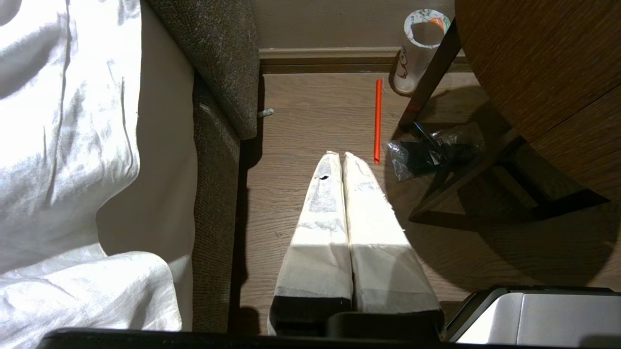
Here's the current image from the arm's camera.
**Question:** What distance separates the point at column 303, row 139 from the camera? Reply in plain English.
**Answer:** That's 76.9 centimetres.

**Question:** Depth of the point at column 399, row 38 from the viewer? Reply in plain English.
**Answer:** Somewhere near 72.5 centimetres.

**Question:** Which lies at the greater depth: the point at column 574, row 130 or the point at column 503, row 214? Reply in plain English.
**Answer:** The point at column 503, row 214 is deeper.

